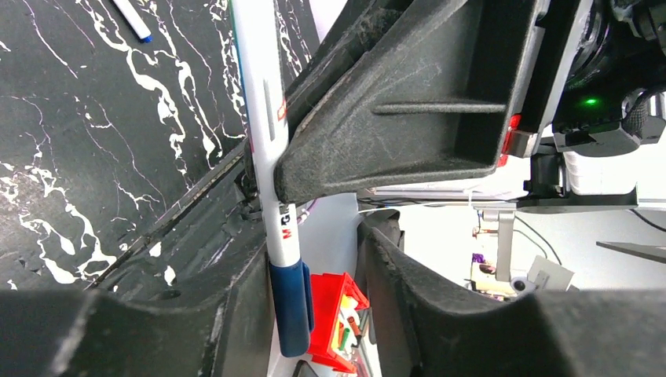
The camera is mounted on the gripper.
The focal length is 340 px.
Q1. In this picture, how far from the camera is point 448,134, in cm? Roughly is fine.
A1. 12 centimetres

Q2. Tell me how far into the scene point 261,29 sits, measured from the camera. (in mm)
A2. 74 millimetres

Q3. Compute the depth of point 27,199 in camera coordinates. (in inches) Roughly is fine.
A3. 9 inches

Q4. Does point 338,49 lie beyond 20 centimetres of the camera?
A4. no

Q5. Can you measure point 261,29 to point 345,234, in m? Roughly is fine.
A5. 0.66 metres

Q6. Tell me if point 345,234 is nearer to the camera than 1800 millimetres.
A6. yes

